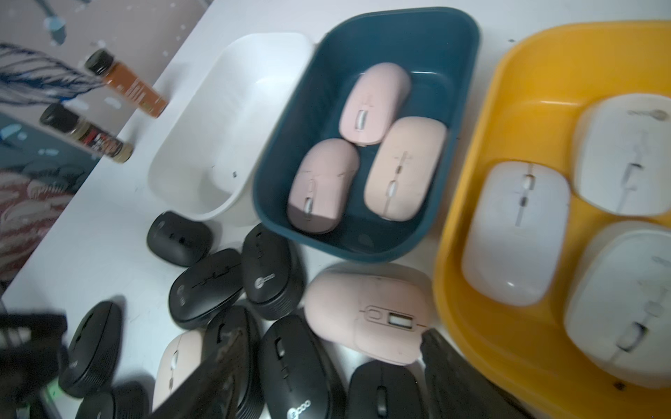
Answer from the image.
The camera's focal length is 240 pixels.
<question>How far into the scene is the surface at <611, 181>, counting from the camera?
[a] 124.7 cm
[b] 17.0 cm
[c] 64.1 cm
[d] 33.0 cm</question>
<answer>[b]</answer>
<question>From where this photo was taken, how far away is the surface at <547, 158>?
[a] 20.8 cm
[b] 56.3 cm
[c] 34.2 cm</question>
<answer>[a]</answer>
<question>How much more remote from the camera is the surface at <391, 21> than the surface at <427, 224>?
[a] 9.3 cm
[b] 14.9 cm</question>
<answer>[a]</answer>
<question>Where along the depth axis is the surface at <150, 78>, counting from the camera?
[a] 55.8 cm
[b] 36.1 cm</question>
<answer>[a]</answer>
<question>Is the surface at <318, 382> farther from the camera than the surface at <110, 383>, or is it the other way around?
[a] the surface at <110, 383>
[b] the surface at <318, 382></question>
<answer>[a]</answer>
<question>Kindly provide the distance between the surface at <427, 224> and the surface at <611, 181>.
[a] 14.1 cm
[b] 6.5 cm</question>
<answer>[a]</answer>
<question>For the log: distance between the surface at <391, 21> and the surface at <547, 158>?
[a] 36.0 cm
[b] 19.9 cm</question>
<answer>[b]</answer>
